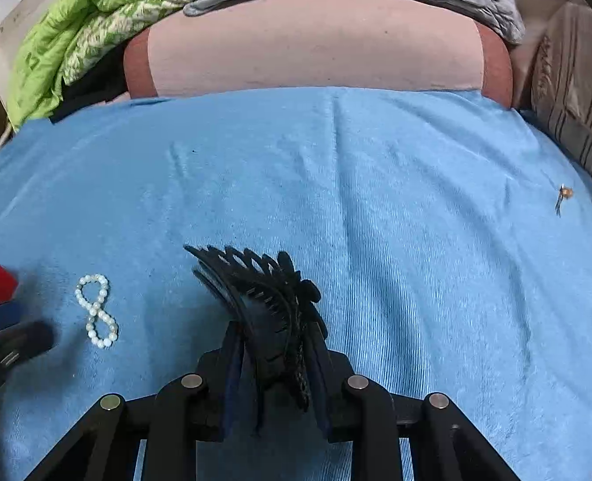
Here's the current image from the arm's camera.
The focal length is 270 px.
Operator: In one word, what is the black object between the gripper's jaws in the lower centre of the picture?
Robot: Clip
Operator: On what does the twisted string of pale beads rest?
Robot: The twisted string of pale beads rests on the blue cloth.
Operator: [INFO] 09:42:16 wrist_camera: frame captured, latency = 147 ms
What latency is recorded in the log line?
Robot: The recorded latency is 147 ms.
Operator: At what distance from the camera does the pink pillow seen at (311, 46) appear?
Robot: The pink pillow seen at (311, 46) is at a depth of 36.7 cm.
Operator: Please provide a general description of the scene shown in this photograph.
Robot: A black claw-style hair clip is positioned between the two black jaws of a gripper, above a surface covered with blue cloth. A string of pale beads twisted into a figure-eight lies to the left, and a small orange-brown item lies towards the right edge. A pinkish bolster with reddish-brown ends is at the back, with green bedding at the upper left and a striped cushion at the upper right.
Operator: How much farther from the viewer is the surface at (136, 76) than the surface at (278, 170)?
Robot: The depth offset of the surface at (136, 76) relative to the surface at (278, 170) is 17.0 cm.
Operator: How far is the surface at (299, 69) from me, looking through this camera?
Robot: In this image, the depth of the surface at (299, 69) is roughly 39.7 cm.
